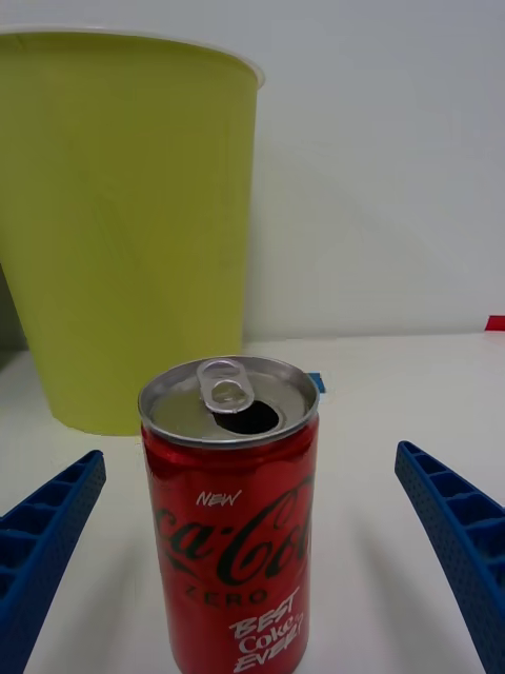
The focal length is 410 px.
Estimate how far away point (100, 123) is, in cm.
20.2
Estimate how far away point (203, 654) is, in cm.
12.6
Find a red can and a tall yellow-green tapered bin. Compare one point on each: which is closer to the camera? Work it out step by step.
Red can: at (233, 516), depth: about 10.4 cm
Tall yellow-green tapered bin: at (126, 233), depth: about 23.0 cm
Compare the depths: 10.4 < 23.0
Closer to the camera: red can
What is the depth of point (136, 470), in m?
0.250
